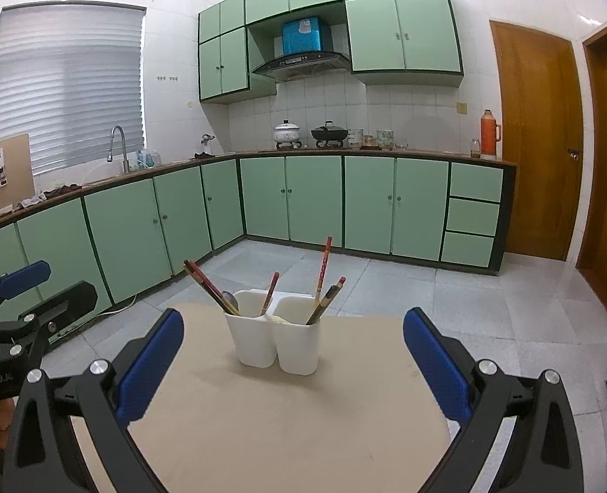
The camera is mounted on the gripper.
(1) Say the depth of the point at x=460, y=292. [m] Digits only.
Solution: 1.45
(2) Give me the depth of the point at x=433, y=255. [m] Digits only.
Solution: 1.72
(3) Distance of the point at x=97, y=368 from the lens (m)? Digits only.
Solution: 0.07
